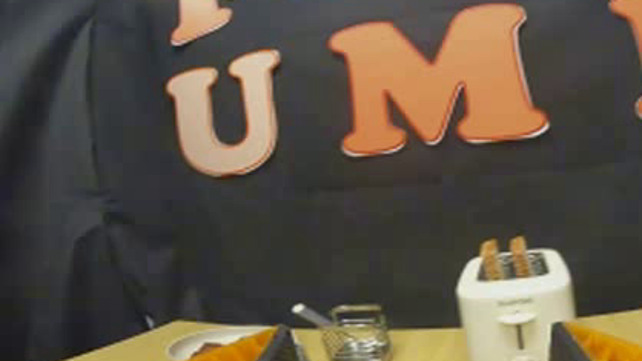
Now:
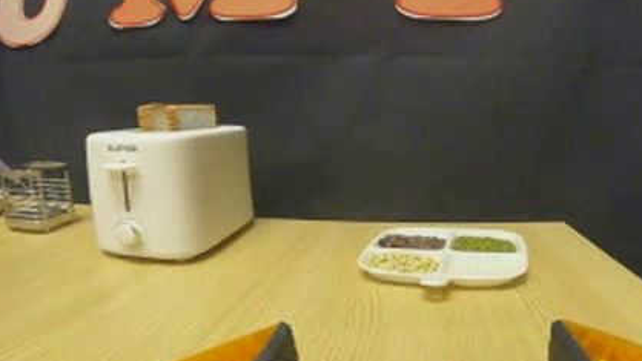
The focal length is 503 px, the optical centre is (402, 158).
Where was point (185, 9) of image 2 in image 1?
[430, 134]
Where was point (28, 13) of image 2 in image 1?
[225, 139]
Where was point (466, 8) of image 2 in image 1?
out of view
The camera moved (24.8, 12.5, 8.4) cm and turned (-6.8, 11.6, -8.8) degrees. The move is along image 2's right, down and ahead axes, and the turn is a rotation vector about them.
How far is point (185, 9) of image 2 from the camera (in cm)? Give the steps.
In image 1: (430, 134)
Lens distortion: too large to triangulate
Depth ~ 74.2 cm
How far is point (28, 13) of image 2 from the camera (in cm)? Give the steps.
In image 1: (225, 139)
Lens distortion: too large to triangulate
Depth ~ 77.2 cm
